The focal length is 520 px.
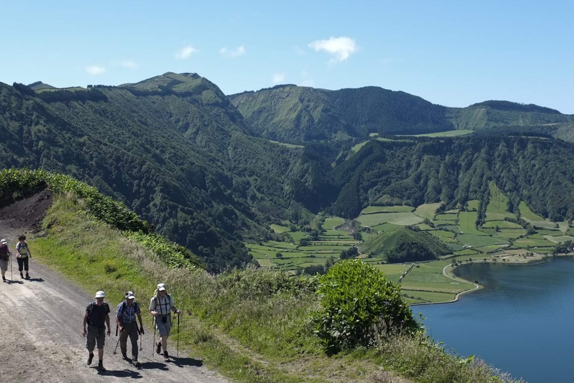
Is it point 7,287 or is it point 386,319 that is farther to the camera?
point 7,287

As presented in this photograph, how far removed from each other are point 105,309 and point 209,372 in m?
3.70

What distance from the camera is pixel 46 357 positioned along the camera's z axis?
15.7 meters

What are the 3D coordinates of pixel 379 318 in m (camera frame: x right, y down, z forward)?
(2.84, 3.89, 16.11)

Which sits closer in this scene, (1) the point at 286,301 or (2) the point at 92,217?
(1) the point at 286,301

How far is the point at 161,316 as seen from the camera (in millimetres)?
16814

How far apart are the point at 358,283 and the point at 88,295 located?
42.1 feet

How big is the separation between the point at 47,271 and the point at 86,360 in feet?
42.8

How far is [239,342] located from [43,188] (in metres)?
31.4

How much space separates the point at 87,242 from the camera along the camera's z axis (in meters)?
30.6

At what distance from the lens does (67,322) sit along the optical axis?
19.5m

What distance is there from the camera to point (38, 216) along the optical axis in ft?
123

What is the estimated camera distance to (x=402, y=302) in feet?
55.4

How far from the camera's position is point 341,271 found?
62.3 ft

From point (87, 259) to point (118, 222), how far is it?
32.6 feet

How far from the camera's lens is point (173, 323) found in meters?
19.9

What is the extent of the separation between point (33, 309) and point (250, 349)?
9443 millimetres

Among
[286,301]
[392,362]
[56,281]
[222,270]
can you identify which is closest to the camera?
[392,362]

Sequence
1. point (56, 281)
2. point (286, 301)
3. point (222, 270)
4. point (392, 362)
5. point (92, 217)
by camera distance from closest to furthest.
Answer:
point (392, 362) < point (286, 301) < point (56, 281) < point (222, 270) < point (92, 217)

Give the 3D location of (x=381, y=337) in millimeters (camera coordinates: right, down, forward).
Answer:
(2808, 4358, 15664)

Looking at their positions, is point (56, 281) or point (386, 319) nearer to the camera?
point (386, 319)

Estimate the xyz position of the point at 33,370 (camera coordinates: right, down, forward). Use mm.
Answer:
(-7242, 5107, 14643)

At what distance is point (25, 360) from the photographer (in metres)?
15.4
